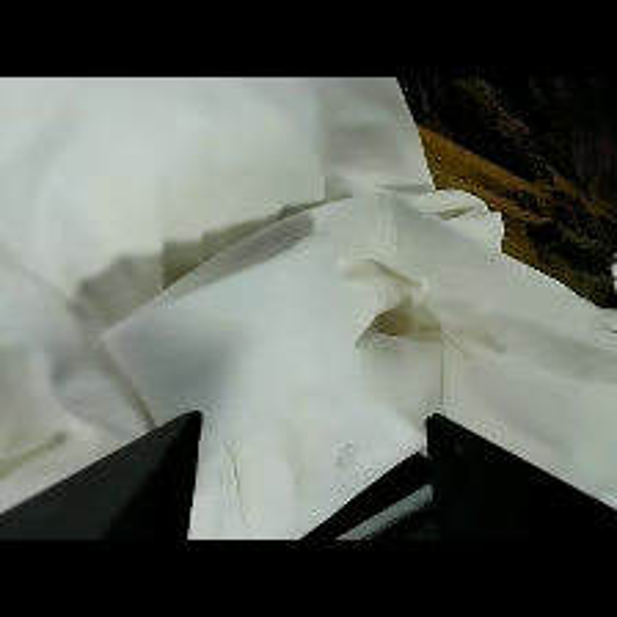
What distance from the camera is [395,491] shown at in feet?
1.542

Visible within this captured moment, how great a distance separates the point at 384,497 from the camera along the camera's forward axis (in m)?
0.465

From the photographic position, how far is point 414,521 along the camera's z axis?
0.480 meters
